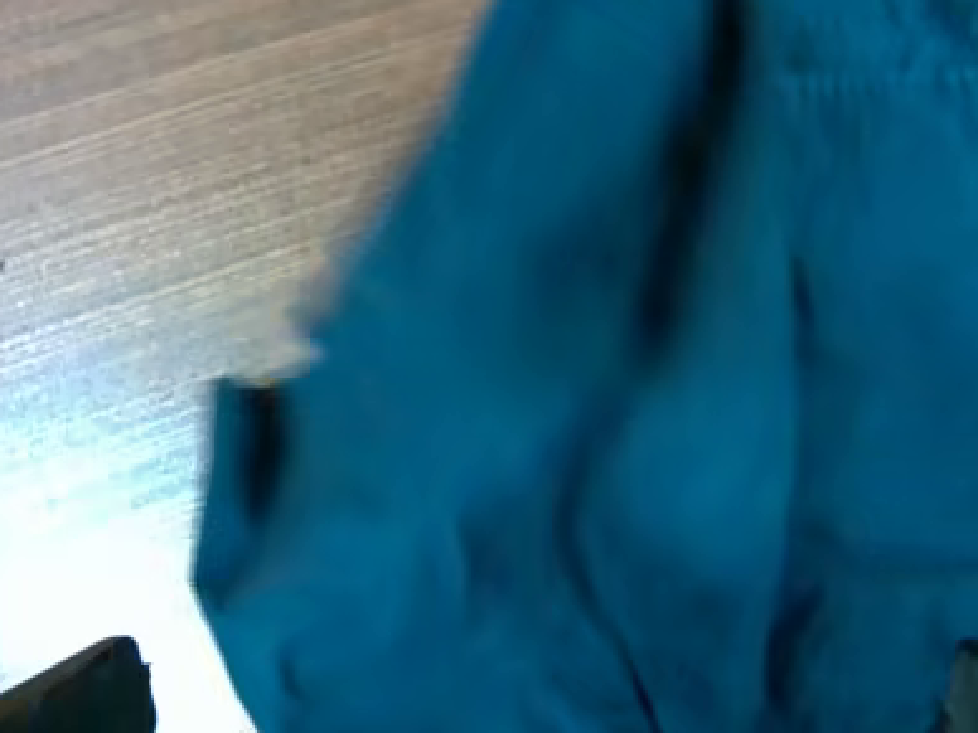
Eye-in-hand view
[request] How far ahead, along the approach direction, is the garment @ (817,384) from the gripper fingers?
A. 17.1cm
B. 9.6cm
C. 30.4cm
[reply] A. 17.1cm
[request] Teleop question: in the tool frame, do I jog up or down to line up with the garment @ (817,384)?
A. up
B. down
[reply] B. down
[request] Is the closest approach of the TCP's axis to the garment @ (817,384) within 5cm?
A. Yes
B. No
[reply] B. No
